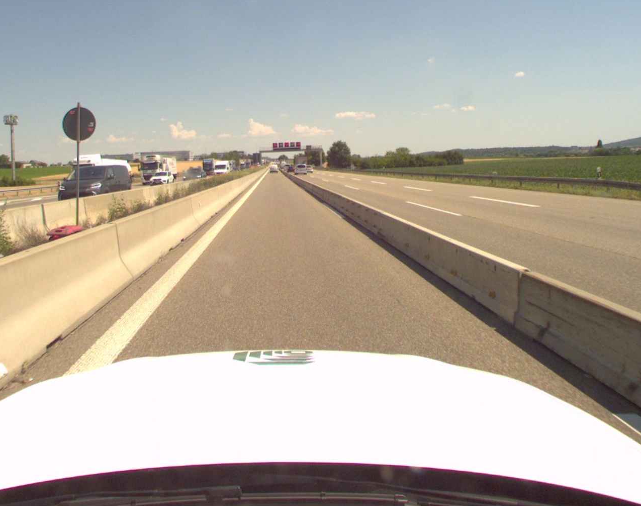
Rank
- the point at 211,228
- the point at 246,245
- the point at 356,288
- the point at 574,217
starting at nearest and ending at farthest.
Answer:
the point at 356,288
the point at 246,245
the point at 211,228
the point at 574,217

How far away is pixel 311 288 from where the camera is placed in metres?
6.28

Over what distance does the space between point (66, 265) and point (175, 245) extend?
4464 millimetres

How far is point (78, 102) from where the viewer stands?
9.89 meters

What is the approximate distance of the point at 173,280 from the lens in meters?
6.66

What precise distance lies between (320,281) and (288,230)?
17.1 feet

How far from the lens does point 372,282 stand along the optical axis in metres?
6.70

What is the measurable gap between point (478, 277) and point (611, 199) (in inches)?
725

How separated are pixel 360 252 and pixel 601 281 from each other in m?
3.47

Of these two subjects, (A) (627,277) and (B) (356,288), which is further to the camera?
(A) (627,277)

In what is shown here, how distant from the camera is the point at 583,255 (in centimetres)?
866

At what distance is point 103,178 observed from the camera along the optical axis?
2001 cm

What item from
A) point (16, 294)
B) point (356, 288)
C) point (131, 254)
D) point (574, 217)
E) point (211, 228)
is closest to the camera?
point (16, 294)

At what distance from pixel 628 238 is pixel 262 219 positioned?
28.1 ft

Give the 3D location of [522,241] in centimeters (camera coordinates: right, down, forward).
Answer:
(389, -29, 1023)

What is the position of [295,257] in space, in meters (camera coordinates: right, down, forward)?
(-0.47, 0.06, 8.43)

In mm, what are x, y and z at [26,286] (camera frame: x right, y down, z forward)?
(-2486, 283, 3981)

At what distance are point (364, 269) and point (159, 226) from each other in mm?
3858

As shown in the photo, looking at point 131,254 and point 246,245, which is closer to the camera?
point 131,254

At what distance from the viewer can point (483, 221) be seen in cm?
1371

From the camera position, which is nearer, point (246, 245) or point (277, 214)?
point (246, 245)

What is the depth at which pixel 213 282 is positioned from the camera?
260 inches

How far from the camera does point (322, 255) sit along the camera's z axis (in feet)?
28.3
